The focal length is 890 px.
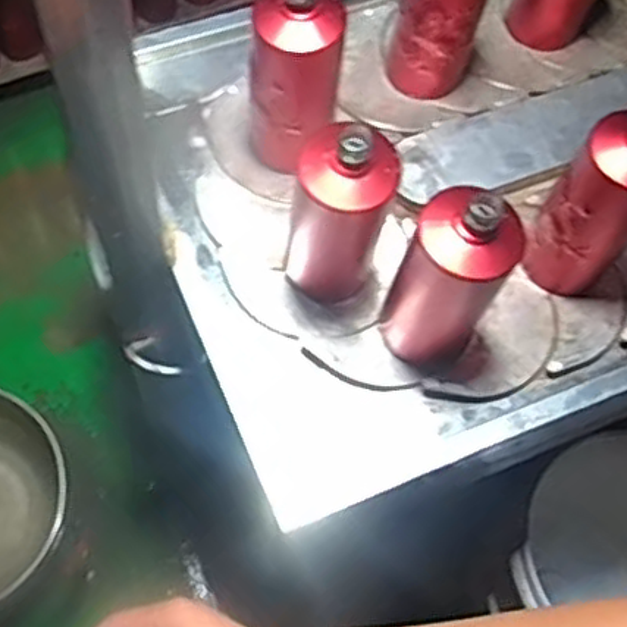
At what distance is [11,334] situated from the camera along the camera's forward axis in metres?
1.477

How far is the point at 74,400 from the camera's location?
1.453 metres

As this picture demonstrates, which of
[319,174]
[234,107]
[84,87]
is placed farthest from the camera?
[234,107]

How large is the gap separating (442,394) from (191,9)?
1197 mm

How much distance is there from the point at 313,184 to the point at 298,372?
0.195m

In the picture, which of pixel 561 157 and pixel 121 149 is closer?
pixel 121 149

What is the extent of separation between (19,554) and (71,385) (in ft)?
0.949

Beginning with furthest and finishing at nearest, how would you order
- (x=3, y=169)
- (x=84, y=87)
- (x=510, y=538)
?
(x=3, y=169), (x=510, y=538), (x=84, y=87)

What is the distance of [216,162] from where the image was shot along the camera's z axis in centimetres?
87.6

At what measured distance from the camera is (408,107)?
927 mm

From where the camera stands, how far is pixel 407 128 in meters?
0.915

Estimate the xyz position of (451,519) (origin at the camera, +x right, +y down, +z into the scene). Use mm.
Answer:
(221, 331, 1441)

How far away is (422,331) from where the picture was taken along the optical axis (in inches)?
30.38

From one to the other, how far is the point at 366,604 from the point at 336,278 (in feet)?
2.843

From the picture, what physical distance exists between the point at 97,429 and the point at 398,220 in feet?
2.544

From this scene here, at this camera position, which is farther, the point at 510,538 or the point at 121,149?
the point at 510,538

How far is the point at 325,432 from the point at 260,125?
0.292 metres

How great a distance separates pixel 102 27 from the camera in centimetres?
54.5

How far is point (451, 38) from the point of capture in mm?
863

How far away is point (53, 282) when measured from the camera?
1.550 meters

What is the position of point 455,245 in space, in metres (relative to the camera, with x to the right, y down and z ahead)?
(0.103, -0.049, 0.652)

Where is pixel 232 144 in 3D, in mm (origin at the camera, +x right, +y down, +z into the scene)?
(-82, -171, 890)

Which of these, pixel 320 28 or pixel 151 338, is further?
pixel 151 338
